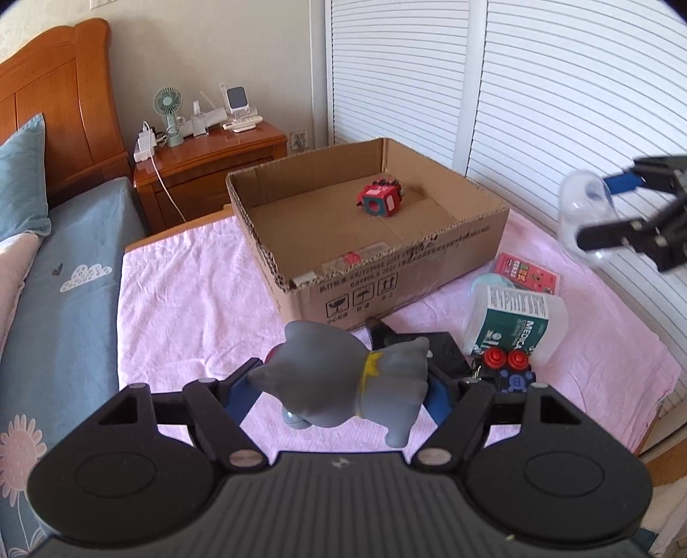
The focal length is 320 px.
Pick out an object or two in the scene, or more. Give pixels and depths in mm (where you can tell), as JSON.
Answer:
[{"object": "jar", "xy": [584, 214]}, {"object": "wooden nightstand", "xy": [206, 163], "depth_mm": 800}, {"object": "red cube toy", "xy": [381, 201], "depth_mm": 367}, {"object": "grey toy elephant", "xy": [348, 378], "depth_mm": 115}, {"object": "white medicine bottle", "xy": [515, 322], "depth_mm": 219}, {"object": "black flat case", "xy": [442, 351], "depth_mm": 252}]

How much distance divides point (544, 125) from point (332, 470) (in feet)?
2.205

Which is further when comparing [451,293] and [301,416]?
[451,293]

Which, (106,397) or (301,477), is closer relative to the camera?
(301,477)

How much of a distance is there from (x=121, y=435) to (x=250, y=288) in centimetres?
27.7

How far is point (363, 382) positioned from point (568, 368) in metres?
0.251

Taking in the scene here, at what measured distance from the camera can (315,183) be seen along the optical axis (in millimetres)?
447

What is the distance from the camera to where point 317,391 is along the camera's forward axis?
11.4cm

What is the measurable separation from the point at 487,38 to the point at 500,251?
504 millimetres

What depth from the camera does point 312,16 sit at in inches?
36.60

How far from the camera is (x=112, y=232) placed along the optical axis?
0.584m

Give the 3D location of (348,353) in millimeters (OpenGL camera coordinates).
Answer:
(4, -25, -120)

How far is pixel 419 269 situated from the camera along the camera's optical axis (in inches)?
10.92

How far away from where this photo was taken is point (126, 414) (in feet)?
0.242

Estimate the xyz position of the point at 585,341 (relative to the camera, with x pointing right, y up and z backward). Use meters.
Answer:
(0.262, -0.057, -0.261)

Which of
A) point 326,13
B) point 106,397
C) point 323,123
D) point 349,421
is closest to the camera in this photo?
point 349,421

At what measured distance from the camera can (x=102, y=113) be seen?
2.187ft

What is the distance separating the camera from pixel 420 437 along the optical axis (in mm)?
215
